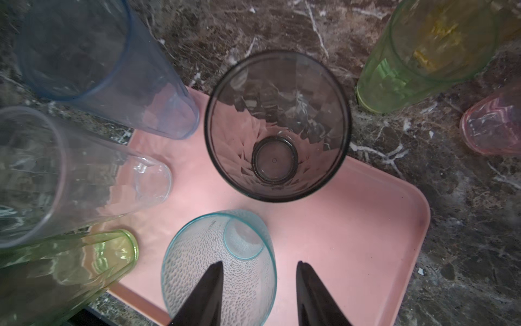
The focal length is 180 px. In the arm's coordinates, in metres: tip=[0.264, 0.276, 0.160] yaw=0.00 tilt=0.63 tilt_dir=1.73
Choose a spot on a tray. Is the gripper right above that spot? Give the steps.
Tray: at (352, 226)
Spot straight below the gripper: (269, 228)
Gap right in the image ~ 0.102 m
Gap up in the image ~ 0.004 m
Image right, in the arm's axes = (cos(yaw), sin(yaw)) = (cos(0.00), sin(0.00)) = (1.000, 0.000)
Image up, in the arm's axes = (-sin(yaw), cos(yaw)) = (0.000, 1.000)
Move = gap right * image right + gap up * image up = 0.102 * (1.000, 0.000) + 0.004 * (0.000, 1.000) = (0.102, 0.004) m
Goal = tip + move = (0.264, 0.276) + (0.102, 0.004) = (0.366, 0.280) m
Distance to move = sqrt(0.102**2 + 0.004**2) = 0.102 m
Lined up (within 0.02 m)? 0.102 >= 0.02, so no
